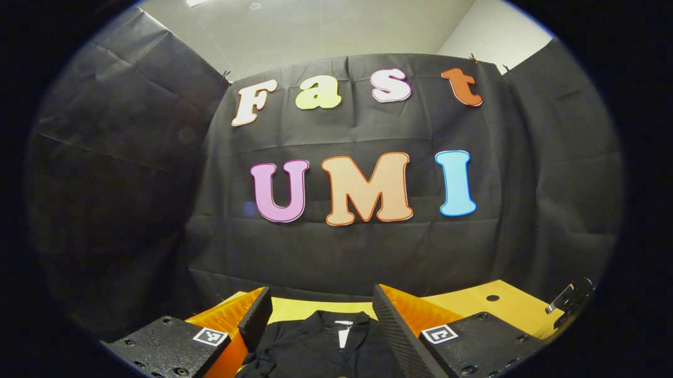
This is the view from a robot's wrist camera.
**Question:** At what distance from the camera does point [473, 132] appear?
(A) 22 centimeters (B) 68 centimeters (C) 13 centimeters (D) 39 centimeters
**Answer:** (B) 68 centimeters

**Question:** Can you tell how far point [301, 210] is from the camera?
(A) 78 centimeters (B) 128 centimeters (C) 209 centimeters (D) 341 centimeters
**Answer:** (A) 78 centimeters

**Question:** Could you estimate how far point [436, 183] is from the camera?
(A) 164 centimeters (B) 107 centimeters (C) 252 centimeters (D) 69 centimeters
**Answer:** (D) 69 centimeters

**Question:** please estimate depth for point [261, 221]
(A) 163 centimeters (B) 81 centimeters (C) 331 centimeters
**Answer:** (B) 81 centimeters

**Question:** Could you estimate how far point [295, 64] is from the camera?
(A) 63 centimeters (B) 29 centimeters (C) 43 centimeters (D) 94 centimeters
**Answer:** (D) 94 centimeters

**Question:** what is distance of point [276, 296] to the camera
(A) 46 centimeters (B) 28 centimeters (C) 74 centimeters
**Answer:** (C) 74 centimeters

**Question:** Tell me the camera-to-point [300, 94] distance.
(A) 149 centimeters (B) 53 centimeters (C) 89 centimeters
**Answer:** (C) 89 centimeters

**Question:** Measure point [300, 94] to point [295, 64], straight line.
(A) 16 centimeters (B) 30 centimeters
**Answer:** (B) 30 centimeters

